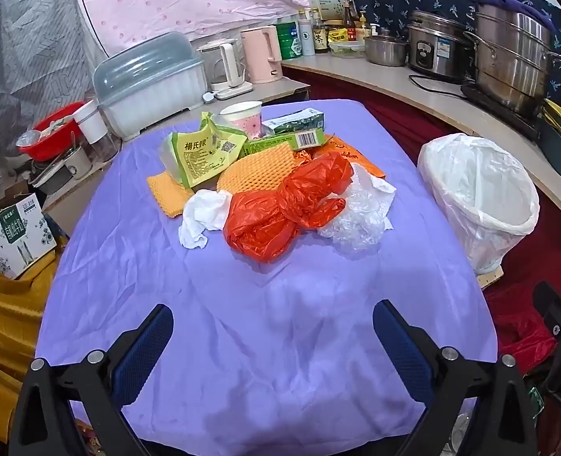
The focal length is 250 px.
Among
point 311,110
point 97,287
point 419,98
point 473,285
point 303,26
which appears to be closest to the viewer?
point 473,285

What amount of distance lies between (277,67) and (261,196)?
2.705 feet

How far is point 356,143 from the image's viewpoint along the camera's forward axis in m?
0.440

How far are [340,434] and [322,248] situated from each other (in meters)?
0.210

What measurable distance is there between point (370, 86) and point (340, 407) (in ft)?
2.437

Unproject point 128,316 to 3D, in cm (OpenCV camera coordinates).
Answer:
(-19.1, 11.3, 25.2)

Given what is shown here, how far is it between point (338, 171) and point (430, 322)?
0.192 m

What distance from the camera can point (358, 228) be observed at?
266 millimetres

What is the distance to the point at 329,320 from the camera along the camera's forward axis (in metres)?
0.234

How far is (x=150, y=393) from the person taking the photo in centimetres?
18.8

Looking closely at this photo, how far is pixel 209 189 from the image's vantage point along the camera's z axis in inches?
14.57

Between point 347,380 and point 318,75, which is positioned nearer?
point 347,380

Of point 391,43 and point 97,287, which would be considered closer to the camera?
point 97,287

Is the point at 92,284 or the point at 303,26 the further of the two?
the point at 303,26

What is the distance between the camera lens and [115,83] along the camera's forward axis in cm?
56.4

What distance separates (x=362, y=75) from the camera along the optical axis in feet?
2.139

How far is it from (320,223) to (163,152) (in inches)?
10.13

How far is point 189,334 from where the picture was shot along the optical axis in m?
0.234

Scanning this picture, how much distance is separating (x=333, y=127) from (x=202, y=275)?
0.399m

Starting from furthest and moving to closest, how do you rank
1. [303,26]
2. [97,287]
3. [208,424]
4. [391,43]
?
1. [303,26]
2. [391,43]
3. [97,287]
4. [208,424]

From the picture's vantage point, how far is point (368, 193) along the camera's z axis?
0.880 feet

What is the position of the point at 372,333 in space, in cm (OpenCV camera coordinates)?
(9.4, 10.6, 21.9)

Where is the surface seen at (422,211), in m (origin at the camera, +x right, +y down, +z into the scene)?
(0.207, -0.025, 0.314)
